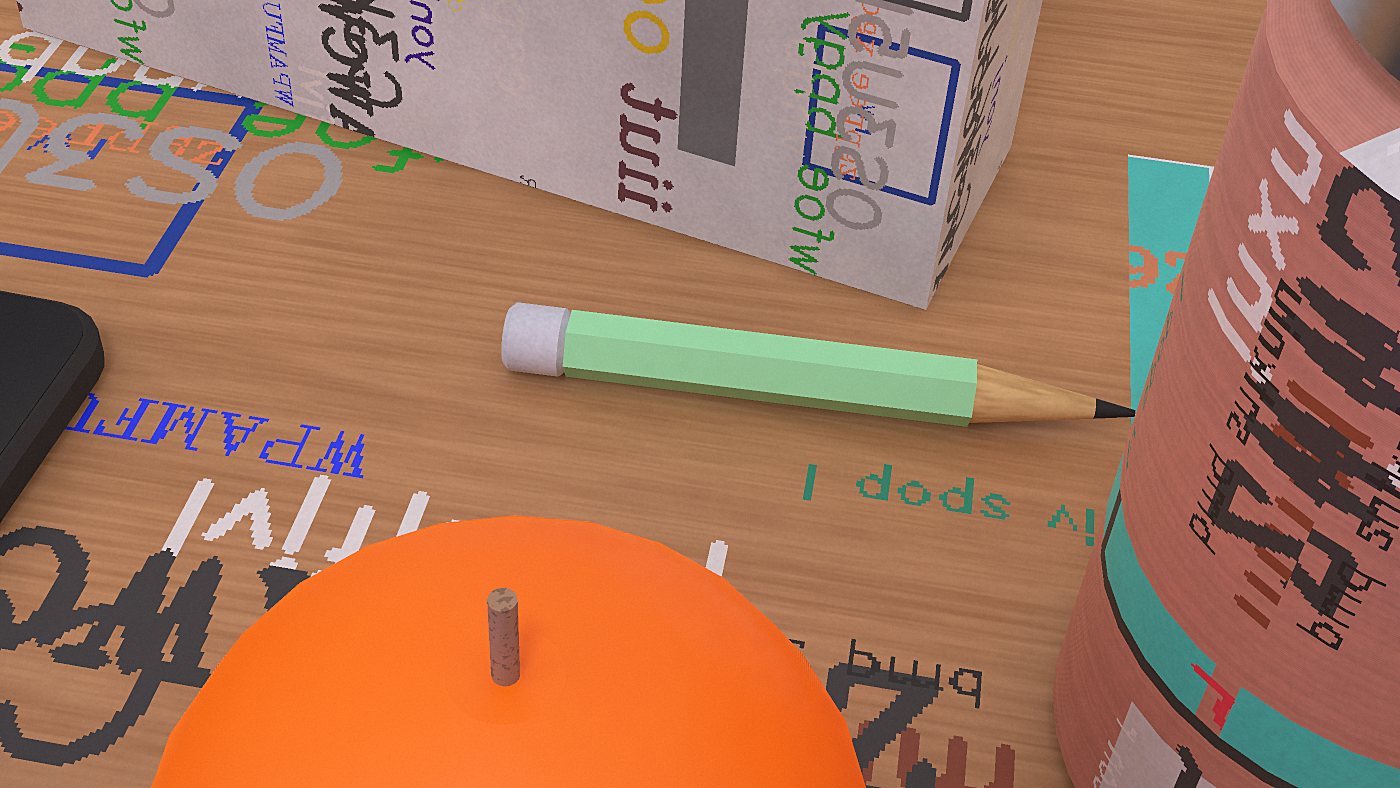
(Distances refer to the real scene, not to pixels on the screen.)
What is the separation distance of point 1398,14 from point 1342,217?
0.057 feet

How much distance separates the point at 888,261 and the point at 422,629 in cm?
14.9

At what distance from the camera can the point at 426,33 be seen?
294 millimetres

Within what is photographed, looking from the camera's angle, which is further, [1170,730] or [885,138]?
[885,138]

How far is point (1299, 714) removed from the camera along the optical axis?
0.174 m

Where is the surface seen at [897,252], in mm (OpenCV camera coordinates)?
(32, -23, 283)

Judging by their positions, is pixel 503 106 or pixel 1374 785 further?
pixel 503 106

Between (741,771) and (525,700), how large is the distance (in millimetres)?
20

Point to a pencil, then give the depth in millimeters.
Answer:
(781, 369), 264 millimeters

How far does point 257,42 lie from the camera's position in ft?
1.022

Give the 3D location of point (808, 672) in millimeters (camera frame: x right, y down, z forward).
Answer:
(11, 27, 169)

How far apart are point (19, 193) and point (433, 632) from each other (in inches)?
7.21

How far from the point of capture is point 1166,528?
7.18 inches

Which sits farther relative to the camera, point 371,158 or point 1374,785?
point 371,158

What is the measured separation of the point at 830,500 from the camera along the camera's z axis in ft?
0.843

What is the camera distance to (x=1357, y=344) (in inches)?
5.85

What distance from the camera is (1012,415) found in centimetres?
26.4

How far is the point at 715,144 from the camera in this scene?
28.4 cm
